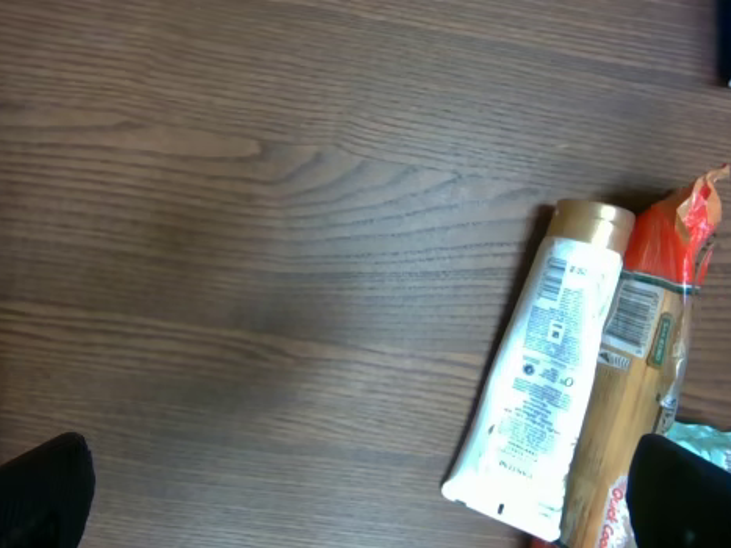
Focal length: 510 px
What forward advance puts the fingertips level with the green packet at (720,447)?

Roughly 20.1 cm

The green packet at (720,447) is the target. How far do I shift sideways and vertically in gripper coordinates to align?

Right 26.2 cm / down 19.0 cm

